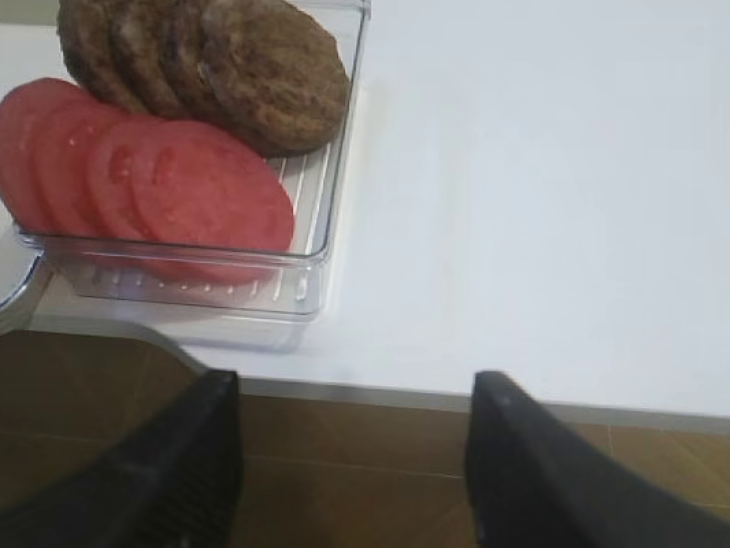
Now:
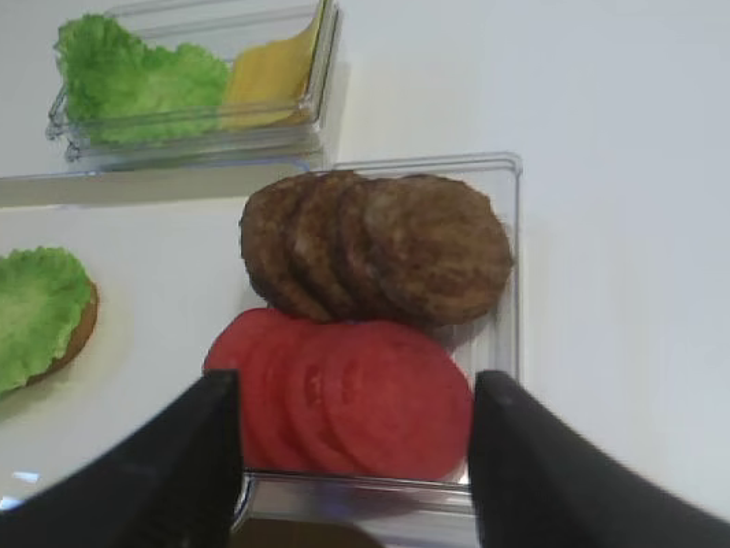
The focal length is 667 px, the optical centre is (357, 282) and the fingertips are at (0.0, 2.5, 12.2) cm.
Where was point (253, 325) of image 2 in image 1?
[58, 93]
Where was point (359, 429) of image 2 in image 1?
[166, 212]
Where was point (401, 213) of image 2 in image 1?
[243, 19]
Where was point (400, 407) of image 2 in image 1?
[216, 206]
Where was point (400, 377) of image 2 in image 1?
[220, 179]
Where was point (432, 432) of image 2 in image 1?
[247, 237]
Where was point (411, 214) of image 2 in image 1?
[253, 25]
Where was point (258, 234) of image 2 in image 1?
[80, 10]
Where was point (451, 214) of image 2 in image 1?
[295, 41]
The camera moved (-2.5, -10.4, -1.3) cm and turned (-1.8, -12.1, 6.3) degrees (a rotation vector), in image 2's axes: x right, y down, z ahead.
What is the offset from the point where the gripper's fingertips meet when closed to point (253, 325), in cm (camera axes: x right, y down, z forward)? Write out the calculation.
Match in image 1: (58, 93)
Lens distortion: small
With the camera's turn undone = (58, 93) rotated by (1.8, 12.1, -6.3) degrees = (194, 109)
Disparity in y = 109 - 325 = -216 px
Pixels from centre = 109 - 282 = -173 px
Depth = (focal length × move down - pixels from centre × move ahead) / disparity = (667 × (-10.4) - (-173) × (-1.3)) / (-216) = (-6936.8 - 224.9) / (-216) = -7161.7 / (-216) = 33.2 cm
Right of the camera = (x - centre x) × depth / focal length = (253 - 357) × 33.2 / 667 = -5.2 cm
Down from the camera = (y - centre y) × depth / focal length = (325 - 282) × 33.2 / 667 = 2.1 cm
Offset = (right, down, depth) - fingertips = (-5.2, 2.1, 33.2) - (0.0, 2.5, 12.2) = (-5.2, -0.4, 21.0) cm
If I closed now, would that point be between the fingertips? no
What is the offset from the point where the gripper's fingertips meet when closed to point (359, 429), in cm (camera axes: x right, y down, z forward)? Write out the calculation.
Match in image 1: (166, 212)
Lens distortion: small
With the camera's turn undone = (166, 212) rotated by (1.8, 12.1, -6.3) degrees = (304, 207)
Disparity in y = 207 - 429 = -222 px
Pixels from centre = 207 - 282 = -75 px
Depth = (focal length × move down - pixels from centre × move ahead) / disparity = (667 × (-10.4) - (-75) × (-1.3)) / (-222) = (-6936.8 - 97.5) / (-222) = -7034.3 / (-222) = 31.7 cm
Right of the camera = (x - centre x) × depth / focal length = (359 - 357) × 31.7 / 667 = 0.1 cm
Down from the camera = (y - centre y) × depth / focal length = (429 - 282) × 31.7 / 667 = 7.0 cm
Offset = (right, down, depth) - fingertips = (0.1, 7.0, 31.7) - (0.0, 2.5, 12.2) = (0.1, 4.5, 19.5) cm
If I closed now, would that point be between the fingertips? no
